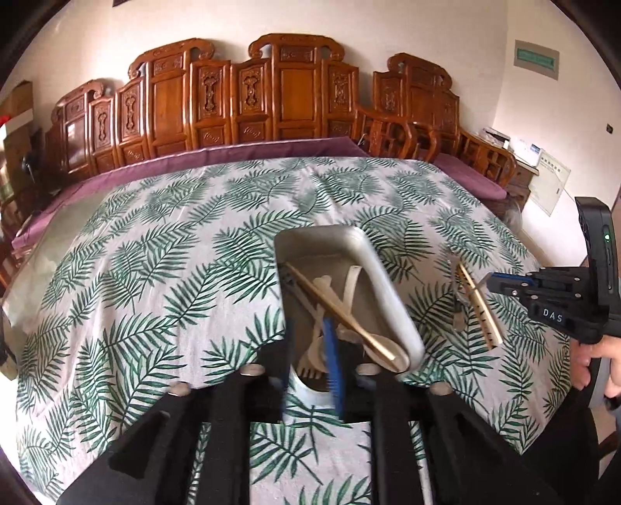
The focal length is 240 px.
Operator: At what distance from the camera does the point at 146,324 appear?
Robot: About 24.6 centimetres
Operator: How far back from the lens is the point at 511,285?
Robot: About 17.8 centimetres
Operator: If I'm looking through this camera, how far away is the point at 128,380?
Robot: About 19.0 centimetres
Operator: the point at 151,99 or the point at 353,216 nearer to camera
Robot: The point at 353,216
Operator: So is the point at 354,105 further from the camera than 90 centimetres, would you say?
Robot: Yes
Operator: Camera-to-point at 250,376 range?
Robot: About 7.7 centimetres
